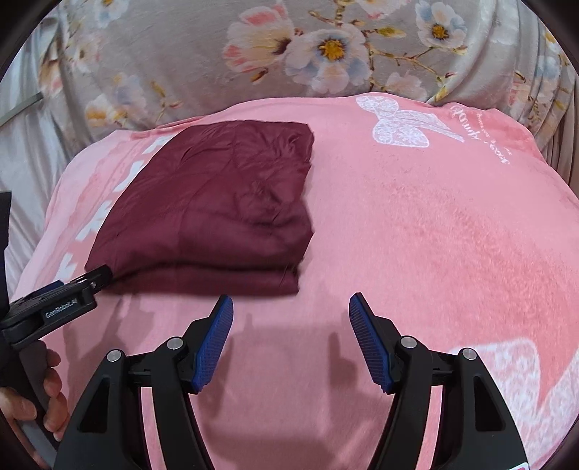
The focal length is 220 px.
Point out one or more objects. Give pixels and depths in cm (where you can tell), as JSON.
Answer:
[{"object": "pink blanket", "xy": [434, 235], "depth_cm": 18.7}, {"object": "grey floral cover", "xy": [290, 47]}]

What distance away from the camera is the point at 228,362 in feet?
0.459

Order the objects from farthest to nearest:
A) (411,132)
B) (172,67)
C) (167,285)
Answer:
(172,67) > (411,132) > (167,285)

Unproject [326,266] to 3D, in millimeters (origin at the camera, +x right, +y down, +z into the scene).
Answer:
(30, 20, 185)

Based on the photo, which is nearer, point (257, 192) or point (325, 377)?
point (325, 377)

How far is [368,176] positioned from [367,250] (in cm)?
12.3

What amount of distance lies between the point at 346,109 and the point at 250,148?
358 mm

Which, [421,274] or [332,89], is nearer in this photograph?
[421,274]

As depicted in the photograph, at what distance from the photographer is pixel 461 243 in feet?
0.573

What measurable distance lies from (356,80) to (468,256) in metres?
0.535

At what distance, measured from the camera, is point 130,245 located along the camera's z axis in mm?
152

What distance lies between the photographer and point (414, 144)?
0.318 metres

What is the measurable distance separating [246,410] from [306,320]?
0.256 feet

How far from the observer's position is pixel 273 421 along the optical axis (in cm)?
10.9

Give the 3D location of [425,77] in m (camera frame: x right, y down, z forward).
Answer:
(0.368, -0.452, 0.404)

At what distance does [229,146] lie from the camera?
226mm

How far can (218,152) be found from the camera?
0.708ft

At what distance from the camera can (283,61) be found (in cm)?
42.1
